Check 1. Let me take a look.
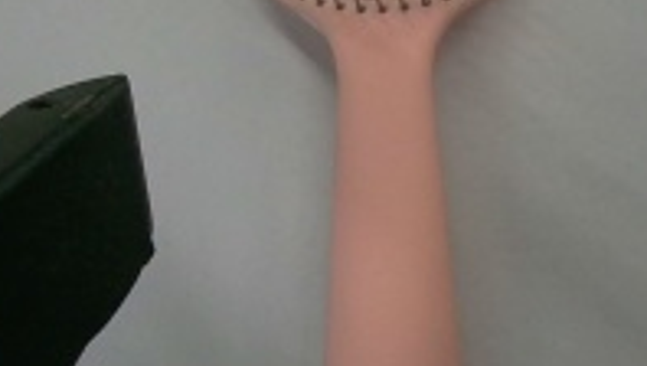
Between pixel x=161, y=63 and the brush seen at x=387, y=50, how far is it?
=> Best guess: 6.2 cm.
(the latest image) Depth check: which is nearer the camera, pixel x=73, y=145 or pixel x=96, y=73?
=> That's pixel x=73, y=145.
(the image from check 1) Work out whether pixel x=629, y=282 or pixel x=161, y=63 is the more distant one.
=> It would be pixel x=161, y=63.
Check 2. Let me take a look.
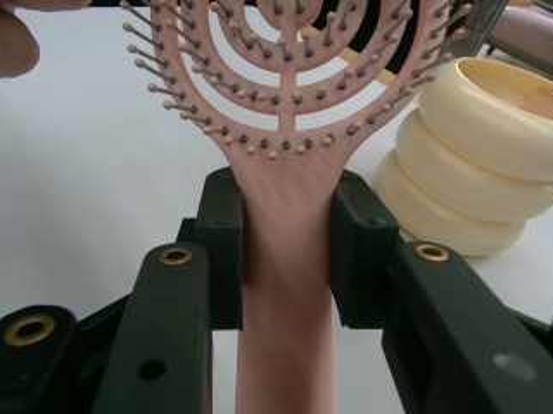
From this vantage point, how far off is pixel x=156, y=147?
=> It's about 26.4 cm away.
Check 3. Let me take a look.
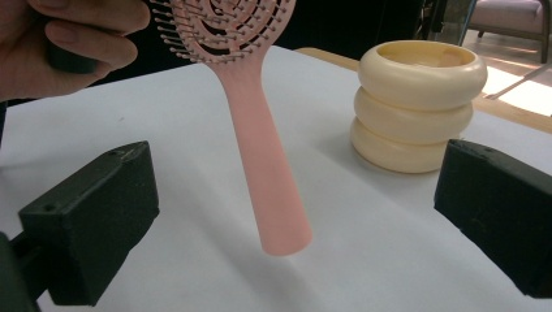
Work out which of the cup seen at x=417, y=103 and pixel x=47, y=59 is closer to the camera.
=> Closer: pixel x=47, y=59
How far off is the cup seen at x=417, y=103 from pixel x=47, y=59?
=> Around 25.4 cm.
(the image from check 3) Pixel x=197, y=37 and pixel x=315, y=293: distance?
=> Somewhere around 16.1 cm.
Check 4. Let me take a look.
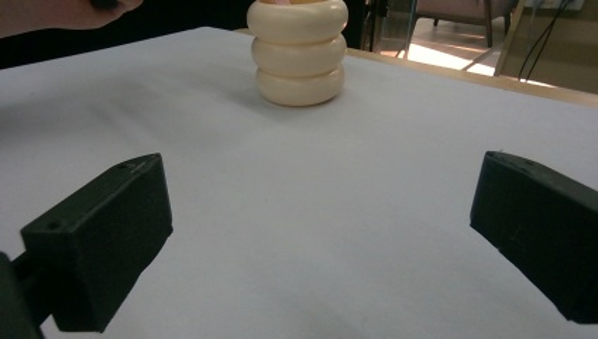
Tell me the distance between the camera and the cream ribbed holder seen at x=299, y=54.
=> I'd estimate 29.6 cm.
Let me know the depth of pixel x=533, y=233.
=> Somewhere near 6.5 cm.
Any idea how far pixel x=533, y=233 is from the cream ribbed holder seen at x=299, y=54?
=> The distance is about 26.7 cm.
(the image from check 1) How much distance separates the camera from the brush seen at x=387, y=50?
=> Somewhere near 15.2 cm.
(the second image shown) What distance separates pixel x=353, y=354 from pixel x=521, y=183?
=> Roughly 13.3 cm in a straight line.
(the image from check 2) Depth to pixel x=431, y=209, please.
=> Estimated at 23.9 cm.
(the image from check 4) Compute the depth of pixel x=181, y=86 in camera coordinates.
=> Pixel x=181, y=86 sits about 39.4 cm away.
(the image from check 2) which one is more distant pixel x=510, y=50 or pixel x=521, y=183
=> Probably pixel x=510, y=50.
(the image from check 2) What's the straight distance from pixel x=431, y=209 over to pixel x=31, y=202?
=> Roughly 23.6 cm in a straight line.
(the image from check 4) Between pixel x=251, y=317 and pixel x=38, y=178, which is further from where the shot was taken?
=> It's pixel x=38, y=178.
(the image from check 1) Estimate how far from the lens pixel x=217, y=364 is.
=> It's roughly 16.7 cm from the lens.
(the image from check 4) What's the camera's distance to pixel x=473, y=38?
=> It's 314.0 cm away.
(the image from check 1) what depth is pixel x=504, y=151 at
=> Somewhere near 16.3 cm.
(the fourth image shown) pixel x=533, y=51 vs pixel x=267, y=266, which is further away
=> Pixel x=533, y=51, by depth.
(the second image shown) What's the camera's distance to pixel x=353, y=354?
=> About 18.5 cm from the camera.
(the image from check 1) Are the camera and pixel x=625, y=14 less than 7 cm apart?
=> no
